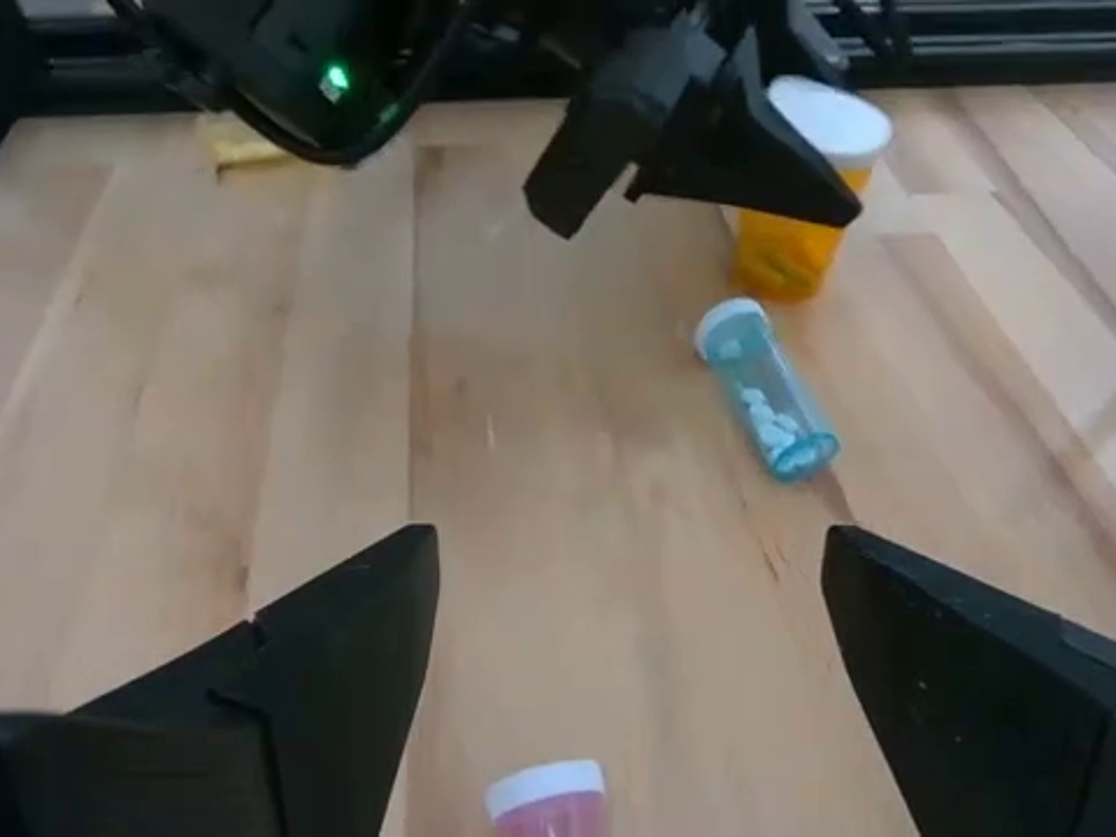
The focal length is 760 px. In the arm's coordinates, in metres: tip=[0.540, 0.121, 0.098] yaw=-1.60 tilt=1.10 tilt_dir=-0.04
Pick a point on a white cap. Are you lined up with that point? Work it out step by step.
White cap: pixel (540, 782)
Spot straight below the gripper: (608, 778)
Error right in the image ≈ -0.017 m
Error up in the image ≈ -0.008 m
Image right, in the arm's axes = (cos(yaw), sin(yaw)) = (cos(-1.60), sin(-1.60)) = (-0.029, -1.000)
Image up, in the arm's axes = (-sin(yaw), cos(yaw)) = (1.000, -0.029)
Move = error right * image right + error up * image up = -0.017 * (-0.029, -1.000) + (-0.008) * (1.000, -0.029) = (-0.008, 0.017) m
Target = tip + move = (0.540, 0.121) + (-0.008, 0.017) = (0.532, 0.138) m
Length of the move = sqrt((-0.008)^2 + 0.017^2) = 0.019 m
Lined up (within 0.02 m)? 0.019 < 0.02, so yes
